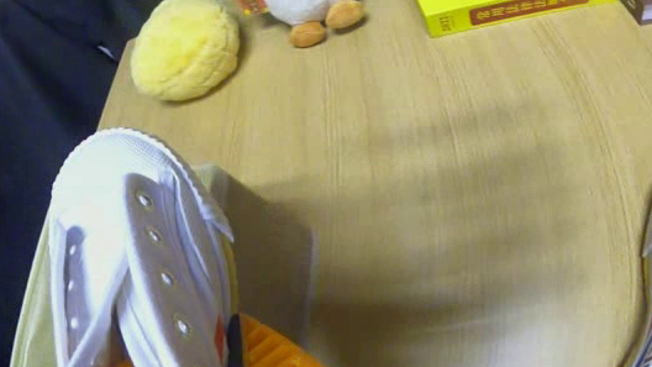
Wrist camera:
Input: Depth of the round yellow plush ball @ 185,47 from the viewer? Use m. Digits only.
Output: 0.449
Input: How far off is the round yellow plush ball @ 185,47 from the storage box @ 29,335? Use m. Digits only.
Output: 0.409
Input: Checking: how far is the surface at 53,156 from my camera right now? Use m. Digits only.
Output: 0.831
